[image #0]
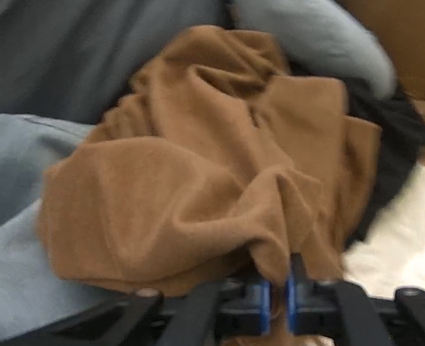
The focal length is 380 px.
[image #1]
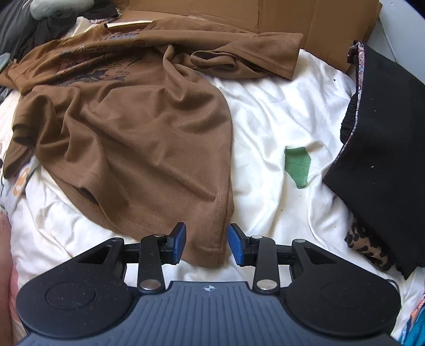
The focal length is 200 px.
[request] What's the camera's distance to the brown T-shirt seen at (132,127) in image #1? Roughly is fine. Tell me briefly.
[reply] Depth: 9 inches.
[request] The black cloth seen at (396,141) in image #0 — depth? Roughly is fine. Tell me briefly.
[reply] Approximately 15 inches.
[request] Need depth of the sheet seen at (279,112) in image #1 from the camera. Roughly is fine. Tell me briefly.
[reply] Roughly 10 inches from the viewpoint.
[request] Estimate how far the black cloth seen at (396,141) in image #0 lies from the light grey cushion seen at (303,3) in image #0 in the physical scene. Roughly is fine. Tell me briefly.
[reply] Close to 7 inches.
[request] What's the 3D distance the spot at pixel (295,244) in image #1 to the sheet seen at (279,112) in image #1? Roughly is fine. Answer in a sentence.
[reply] I'd say 8 inches.
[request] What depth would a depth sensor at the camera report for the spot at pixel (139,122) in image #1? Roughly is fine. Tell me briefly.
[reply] Roughly 9 inches from the viewpoint.
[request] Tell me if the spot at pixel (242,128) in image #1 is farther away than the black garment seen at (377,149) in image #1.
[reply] yes
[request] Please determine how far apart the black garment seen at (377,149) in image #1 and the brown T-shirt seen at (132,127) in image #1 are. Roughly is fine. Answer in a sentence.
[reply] The distance is about 11 inches.
